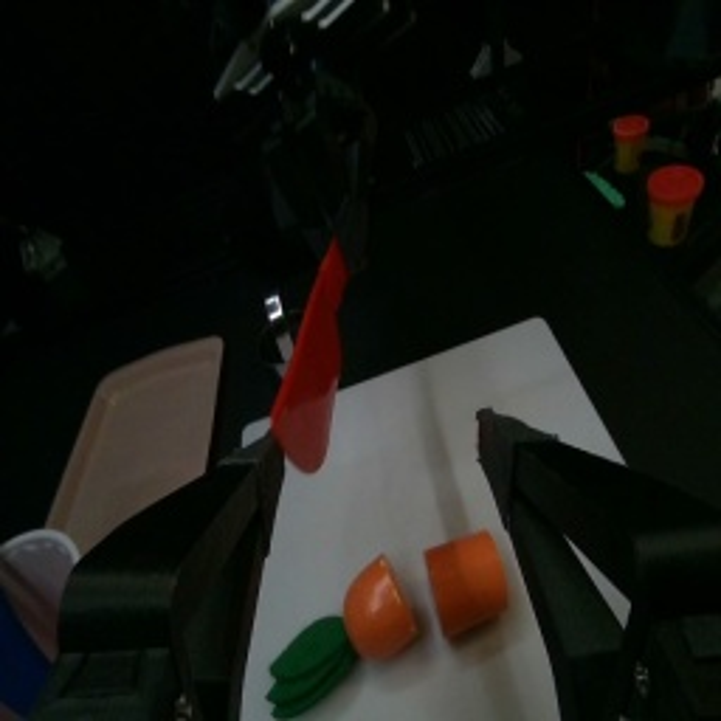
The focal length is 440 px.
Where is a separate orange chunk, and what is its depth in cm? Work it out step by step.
Position in the image: (468, 578)
Opposite edges: (434, 596), (506, 572)
Size in the image = √((506 - 434)² + (596 - 572)²) = 76 px
Actual size ≈ 4.4 cm
Depth = focal length · actual size / size in the image = 440 · 4.4 / 76 = 25.5 cm
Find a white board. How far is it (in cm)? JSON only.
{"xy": [542, 390], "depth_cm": 36.3}
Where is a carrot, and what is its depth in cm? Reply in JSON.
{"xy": [392, 601], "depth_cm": 25.5}
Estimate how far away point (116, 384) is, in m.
0.491
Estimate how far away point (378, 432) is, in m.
0.378
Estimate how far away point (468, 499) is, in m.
0.325
